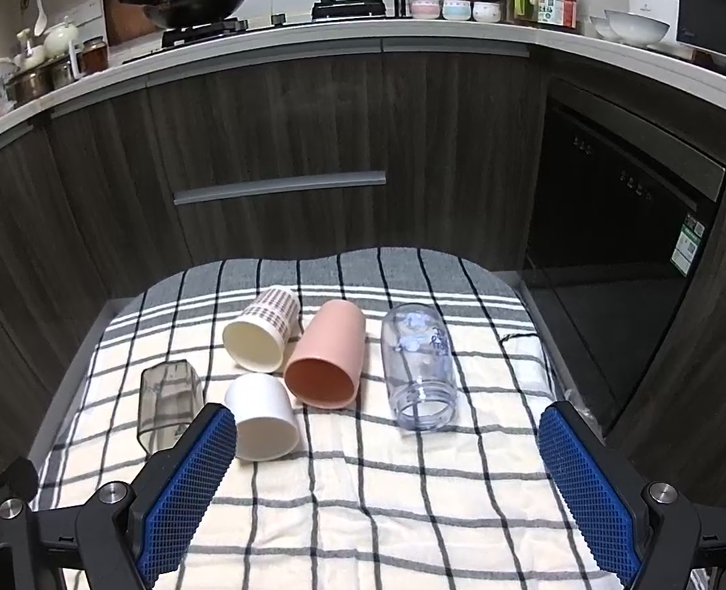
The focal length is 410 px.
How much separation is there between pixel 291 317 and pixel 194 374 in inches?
5.23

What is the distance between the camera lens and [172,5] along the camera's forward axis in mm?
828

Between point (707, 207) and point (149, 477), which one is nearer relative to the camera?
point (149, 477)

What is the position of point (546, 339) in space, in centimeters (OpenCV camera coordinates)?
(49.9, 12.3, 103.3)

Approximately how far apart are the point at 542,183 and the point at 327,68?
61.2 centimetres

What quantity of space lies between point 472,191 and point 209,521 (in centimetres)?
98.6

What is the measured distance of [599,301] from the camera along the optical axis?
0.737 meters

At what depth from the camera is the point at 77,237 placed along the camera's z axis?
106.6 centimetres

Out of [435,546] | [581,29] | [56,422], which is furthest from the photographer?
[56,422]

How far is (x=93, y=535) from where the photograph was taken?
5.6 cm

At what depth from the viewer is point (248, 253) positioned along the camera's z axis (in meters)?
1.159

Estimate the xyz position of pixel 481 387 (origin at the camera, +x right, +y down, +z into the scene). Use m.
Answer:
(0.126, 0.099, 0.417)

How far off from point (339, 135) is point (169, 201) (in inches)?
20.18

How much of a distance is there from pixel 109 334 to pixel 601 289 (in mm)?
881

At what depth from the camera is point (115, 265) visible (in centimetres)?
116.7

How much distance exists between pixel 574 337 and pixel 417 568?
75.2 cm

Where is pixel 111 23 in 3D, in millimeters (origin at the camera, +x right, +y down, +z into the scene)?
(-994, -1042, 1095)

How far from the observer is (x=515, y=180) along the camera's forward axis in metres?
1.027

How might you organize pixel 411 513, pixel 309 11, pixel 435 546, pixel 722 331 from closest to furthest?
pixel 435 546
pixel 411 513
pixel 722 331
pixel 309 11

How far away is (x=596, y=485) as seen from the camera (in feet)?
0.235

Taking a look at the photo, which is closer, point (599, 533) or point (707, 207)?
point (599, 533)

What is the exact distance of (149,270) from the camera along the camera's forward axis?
3.884 feet

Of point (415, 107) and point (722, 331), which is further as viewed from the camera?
point (415, 107)
